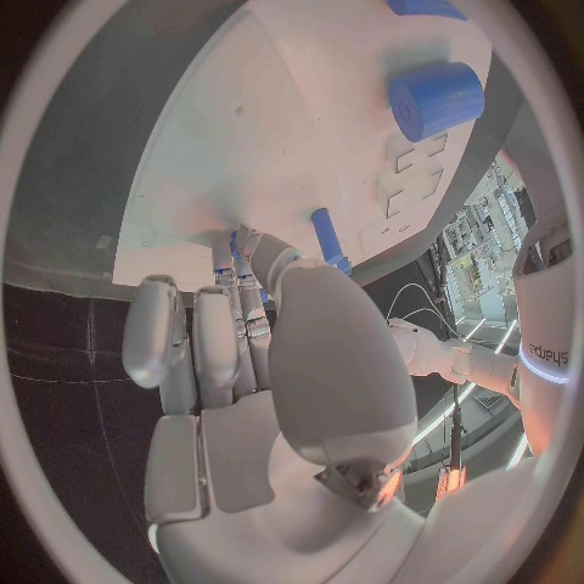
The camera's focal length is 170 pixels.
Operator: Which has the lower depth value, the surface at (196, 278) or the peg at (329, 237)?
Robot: peg at (329, 237)
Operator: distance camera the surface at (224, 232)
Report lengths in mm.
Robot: 131
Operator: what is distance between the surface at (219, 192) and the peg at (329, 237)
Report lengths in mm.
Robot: 86
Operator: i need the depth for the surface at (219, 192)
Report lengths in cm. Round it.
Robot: 10
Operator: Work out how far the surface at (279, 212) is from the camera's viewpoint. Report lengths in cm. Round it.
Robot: 14
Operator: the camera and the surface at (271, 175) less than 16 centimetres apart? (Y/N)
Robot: Y
